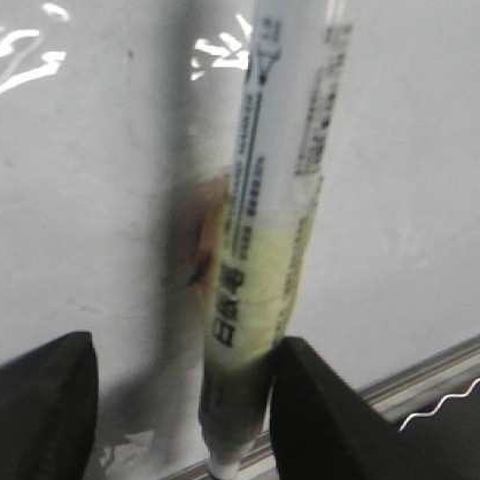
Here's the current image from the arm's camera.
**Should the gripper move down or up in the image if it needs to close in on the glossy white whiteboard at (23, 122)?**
up

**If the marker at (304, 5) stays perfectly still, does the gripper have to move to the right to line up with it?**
yes

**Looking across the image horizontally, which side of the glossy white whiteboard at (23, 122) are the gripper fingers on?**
right

